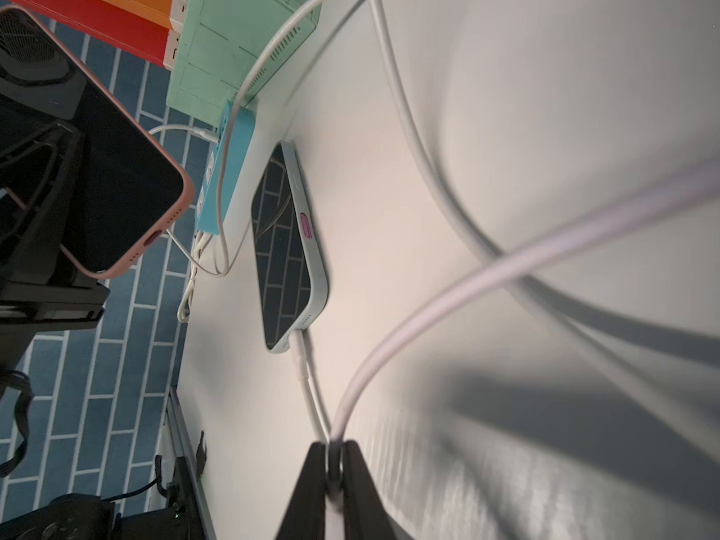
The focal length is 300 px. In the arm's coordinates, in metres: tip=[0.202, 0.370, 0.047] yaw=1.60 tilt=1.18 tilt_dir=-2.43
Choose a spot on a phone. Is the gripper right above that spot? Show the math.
Phone: at (287, 242)
Spot straight below the gripper: (404, 444)
Error right in the image ≈ -0.078 m
Error up in the image ≈ 0.103 m
Image right, in the arm's axes = (cos(yaw), sin(yaw)) = (cos(1.60), sin(1.60)) = (-0.029, 1.000)
Image up, in the arm's axes = (-sin(yaw), cos(yaw)) = (-1.000, -0.029)
Move = error right × image right + error up × image up = -0.078 × (-0.029, 1.000) + 0.103 × (-1.000, -0.029) = (-0.101, -0.081) m
Goal = tip + move = (0.202, 0.370) + (-0.101, -0.081) = (0.101, 0.289) m
Length of the move = √((-0.101)² + (-0.081)²) = 0.129 m
Lined up (within 0.02 m)? 0.129 ≥ 0.02, so no
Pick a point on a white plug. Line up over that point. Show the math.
White plug: at (299, 351)
Spot straight below the gripper: (404, 444)
Error right in the image ≈ -0.069 m
Error up in the image ≈ 0.038 m
Image right, in the arm's axes = (cos(yaw), sin(yaw)) = (cos(1.60), sin(1.60)) = (-0.029, 1.000)
Image up, in the arm's axes = (-sin(yaw), cos(yaw)) = (-1.000, -0.029)
Move = error right × image right + error up × image up = -0.069 × (-0.029, 1.000) + 0.038 × (-1.000, -0.029) = (-0.036, -0.070) m
Goal = tip + move = (0.202, 0.370) + (-0.036, -0.070) = (0.166, 0.300) m
Length of the move = √((-0.036)² + (-0.070)²) = 0.079 m
Lined up already (within 0.02 m)? 0.079 ≥ 0.02, so no
